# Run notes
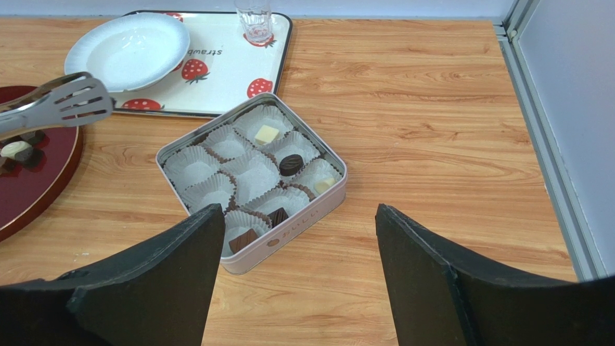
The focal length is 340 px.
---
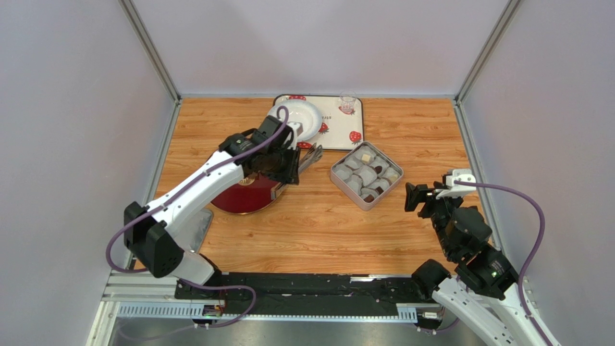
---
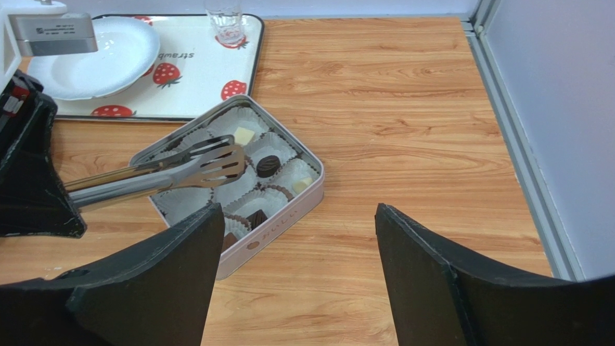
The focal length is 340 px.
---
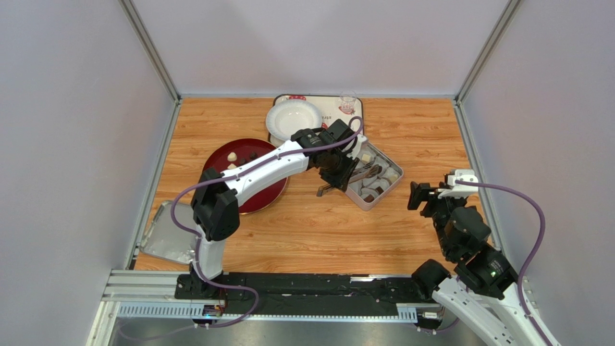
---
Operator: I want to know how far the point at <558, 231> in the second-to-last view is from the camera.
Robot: 45.8 cm
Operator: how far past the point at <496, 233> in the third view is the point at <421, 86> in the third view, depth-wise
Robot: 13.5 cm
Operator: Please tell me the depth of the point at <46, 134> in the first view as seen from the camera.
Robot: 51.8 cm
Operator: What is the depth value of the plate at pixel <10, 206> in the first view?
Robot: 44.9 cm
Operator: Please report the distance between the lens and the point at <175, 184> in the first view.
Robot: 42.7 cm
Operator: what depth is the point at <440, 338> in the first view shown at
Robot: 7.7 cm
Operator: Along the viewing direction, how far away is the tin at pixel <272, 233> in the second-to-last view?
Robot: 39.3 cm
